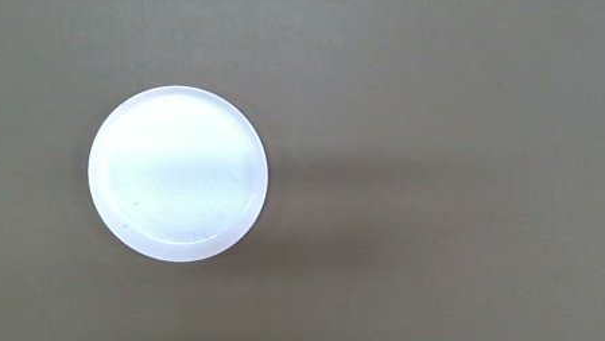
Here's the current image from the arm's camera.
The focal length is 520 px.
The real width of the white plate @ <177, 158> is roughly 7 inches.
